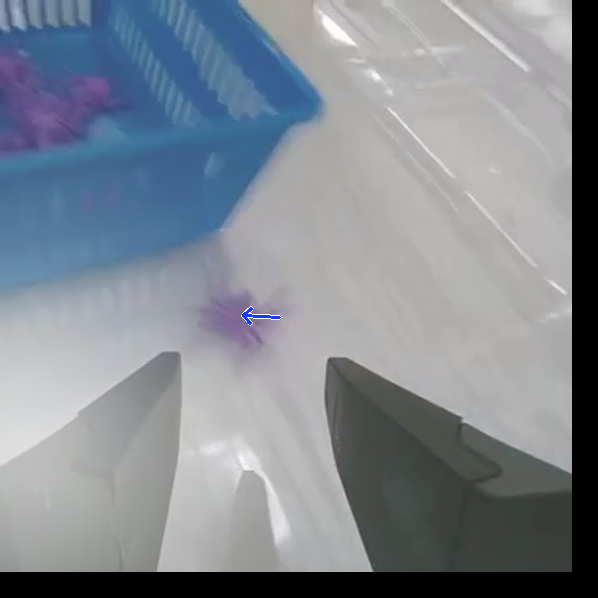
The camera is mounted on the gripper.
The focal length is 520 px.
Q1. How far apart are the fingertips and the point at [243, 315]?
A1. About 5.8 cm from the point at [243, 315].

